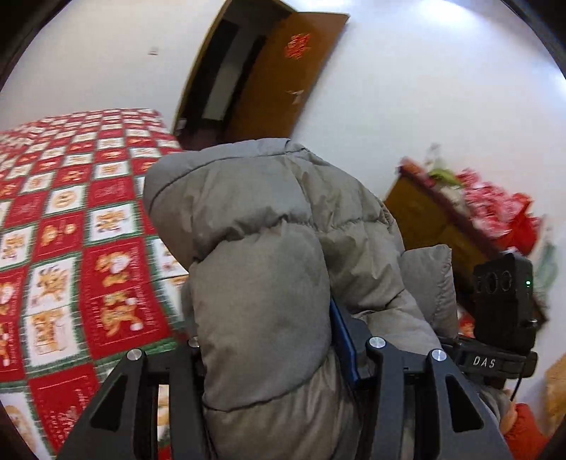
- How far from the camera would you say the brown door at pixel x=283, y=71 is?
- 190.4 cm
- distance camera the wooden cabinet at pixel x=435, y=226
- 82.6 cm
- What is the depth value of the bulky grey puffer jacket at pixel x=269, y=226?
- 10.5 cm
